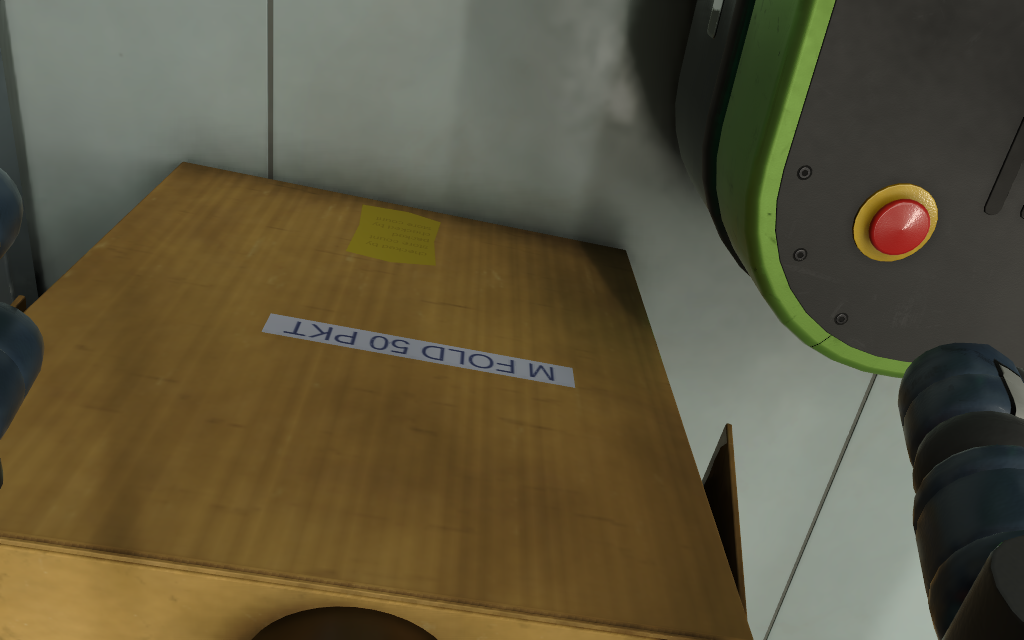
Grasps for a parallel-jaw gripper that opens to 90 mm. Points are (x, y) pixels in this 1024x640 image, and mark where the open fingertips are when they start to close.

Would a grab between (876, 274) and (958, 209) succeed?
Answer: No

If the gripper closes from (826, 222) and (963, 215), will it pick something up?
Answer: Yes

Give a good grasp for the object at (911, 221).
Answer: [[856, 257], [934, 186]]

